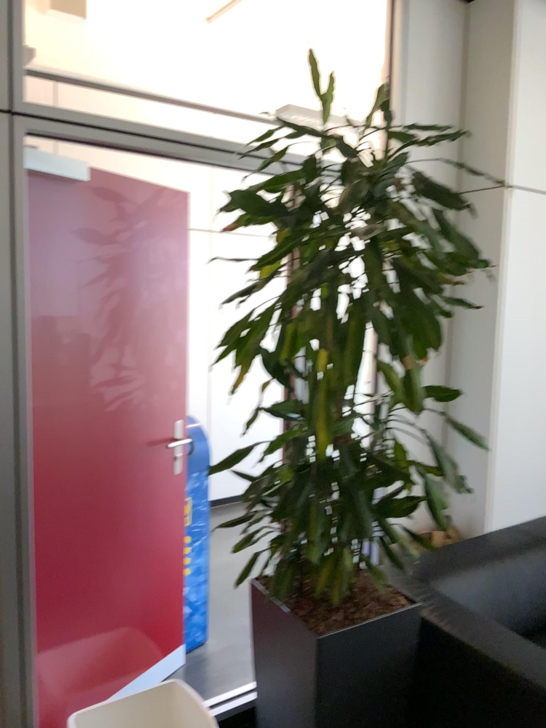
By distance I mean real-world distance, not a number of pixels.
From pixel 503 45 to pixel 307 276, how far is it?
64.5 inches

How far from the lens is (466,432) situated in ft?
8.95

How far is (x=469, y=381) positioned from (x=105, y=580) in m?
1.74

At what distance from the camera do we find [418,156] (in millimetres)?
2584

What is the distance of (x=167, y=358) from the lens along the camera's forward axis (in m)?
2.58

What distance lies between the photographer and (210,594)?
135 inches

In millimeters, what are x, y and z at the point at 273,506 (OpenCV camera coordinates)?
(3, 410, 1659)

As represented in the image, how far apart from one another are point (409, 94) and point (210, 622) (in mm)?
2712

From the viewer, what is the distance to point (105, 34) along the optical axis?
3965 mm

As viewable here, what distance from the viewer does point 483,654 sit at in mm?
1762

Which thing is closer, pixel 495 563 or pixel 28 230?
pixel 28 230

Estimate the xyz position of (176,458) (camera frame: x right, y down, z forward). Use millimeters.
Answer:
(-422, 449, 2684)

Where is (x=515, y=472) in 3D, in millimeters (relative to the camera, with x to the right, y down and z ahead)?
(1132, 541, 2836)

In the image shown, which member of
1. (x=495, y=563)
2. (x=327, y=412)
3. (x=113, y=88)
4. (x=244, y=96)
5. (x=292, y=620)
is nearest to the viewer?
(x=327, y=412)

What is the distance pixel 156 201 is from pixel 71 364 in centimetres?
75

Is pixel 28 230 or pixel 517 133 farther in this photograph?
pixel 517 133

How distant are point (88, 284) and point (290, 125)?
0.91 metres

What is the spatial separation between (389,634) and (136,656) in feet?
3.99

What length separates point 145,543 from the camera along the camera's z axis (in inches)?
99.3

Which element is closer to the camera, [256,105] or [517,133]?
[517,133]

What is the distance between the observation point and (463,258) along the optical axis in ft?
5.40

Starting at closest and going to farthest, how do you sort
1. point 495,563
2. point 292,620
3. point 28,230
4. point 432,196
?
point 432,196 < point 292,620 < point 28,230 < point 495,563

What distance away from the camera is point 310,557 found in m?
1.68
